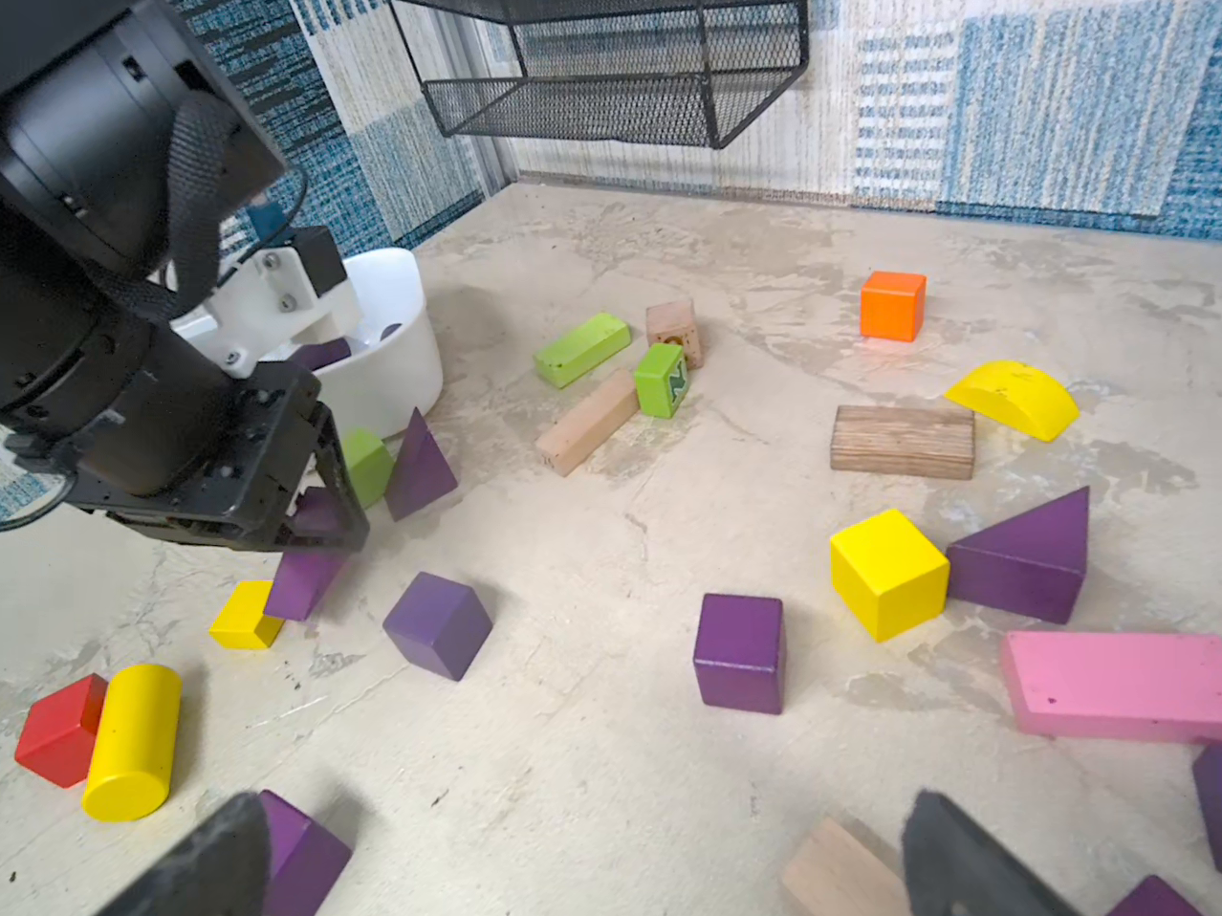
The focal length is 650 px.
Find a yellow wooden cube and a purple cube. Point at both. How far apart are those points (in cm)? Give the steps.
Yellow wooden cube: pixel (889, 571), depth ≈ 23.6 cm
Purple cube: pixel (743, 623), depth ≈ 23.7 cm
Offset in the image plane ≈ 5.6 cm
Depth offset = 23.7 − 23.6 = 0.1 cm
Distance = √(offset in the image plane² + depth offset²) = √(5.6² + 0.1²) = 5.6 cm
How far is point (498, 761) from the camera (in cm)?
25.7
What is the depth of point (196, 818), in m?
0.274
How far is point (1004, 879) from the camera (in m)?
0.075
